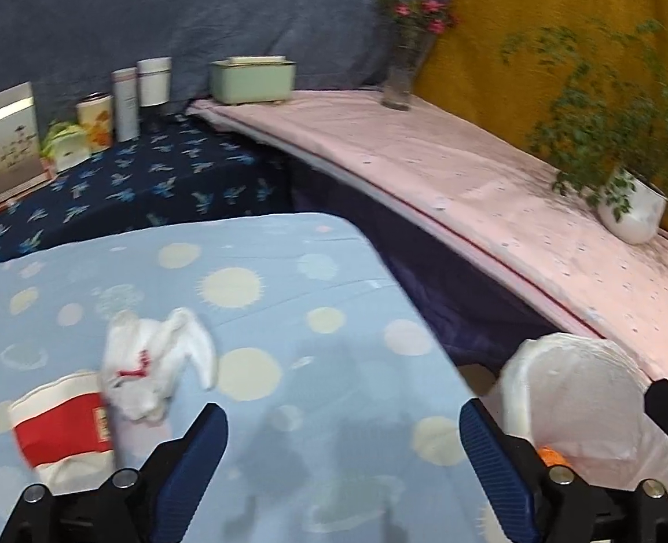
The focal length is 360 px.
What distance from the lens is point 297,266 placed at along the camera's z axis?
1.274 ft

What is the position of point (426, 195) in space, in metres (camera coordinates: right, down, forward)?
(0.129, -0.108, 0.485)

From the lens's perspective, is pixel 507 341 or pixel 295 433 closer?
pixel 295 433

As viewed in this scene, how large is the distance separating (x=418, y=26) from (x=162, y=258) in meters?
0.96

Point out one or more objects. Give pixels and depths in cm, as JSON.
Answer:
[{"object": "counter", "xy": [283, 256], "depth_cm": 40.0}]

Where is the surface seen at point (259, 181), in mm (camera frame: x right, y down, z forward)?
(-162, -199, 754)

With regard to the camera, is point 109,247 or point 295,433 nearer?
point 295,433

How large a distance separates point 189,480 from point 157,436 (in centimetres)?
17.7

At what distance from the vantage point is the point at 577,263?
44.2 centimetres

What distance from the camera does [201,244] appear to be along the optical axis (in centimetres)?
39.6

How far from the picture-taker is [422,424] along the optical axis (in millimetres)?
253

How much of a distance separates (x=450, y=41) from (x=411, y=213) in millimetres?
843

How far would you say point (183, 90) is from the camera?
82.0 cm

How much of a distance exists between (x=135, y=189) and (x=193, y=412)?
484 millimetres

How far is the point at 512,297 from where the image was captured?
1.371ft

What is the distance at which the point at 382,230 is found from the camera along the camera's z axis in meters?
0.72

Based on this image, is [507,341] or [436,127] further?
[436,127]

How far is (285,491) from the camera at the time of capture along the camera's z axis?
0.20 metres
